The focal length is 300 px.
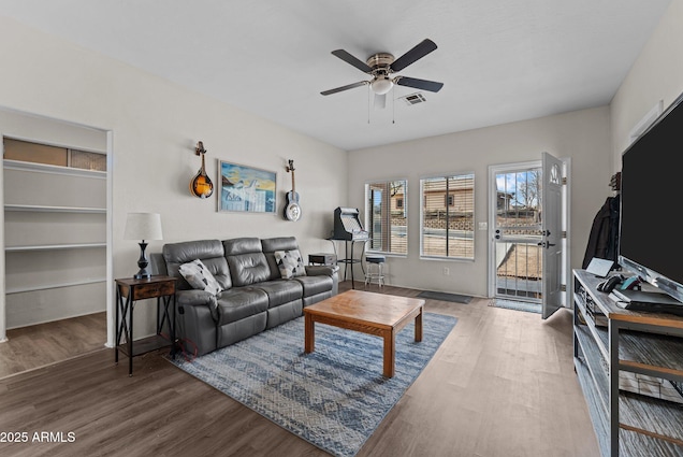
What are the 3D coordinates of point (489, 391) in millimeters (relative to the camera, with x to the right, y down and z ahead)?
(1068, 1180, 2189)

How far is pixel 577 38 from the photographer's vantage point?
254 cm

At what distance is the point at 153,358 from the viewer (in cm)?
270

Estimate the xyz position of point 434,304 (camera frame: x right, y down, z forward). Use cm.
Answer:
(137, 113, 447)

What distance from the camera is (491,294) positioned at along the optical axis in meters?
4.82

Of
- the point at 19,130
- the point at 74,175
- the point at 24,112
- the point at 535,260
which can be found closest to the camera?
the point at 24,112

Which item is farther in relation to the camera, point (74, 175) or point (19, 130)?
point (74, 175)

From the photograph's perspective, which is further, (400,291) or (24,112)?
(400,291)

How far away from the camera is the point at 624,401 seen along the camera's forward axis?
1692mm

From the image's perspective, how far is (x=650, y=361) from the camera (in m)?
1.36

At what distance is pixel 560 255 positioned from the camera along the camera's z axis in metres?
4.23

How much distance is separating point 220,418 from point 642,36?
431 centimetres

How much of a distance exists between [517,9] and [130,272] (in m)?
4.09

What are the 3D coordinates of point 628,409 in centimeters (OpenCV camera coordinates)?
(154, 97, 163)

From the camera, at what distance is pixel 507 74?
317cm

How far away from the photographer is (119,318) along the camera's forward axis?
9.85ft

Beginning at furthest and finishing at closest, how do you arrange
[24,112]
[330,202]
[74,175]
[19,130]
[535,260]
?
[330,202]
[535,260]
[74,175]
[19,130]
[24,112]

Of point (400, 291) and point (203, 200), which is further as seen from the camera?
point (400, 291)

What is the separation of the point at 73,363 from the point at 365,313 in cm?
253

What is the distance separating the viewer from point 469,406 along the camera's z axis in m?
2.01

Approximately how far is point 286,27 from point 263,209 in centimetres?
260

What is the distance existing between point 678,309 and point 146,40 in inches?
155

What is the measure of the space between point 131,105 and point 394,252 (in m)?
4.60
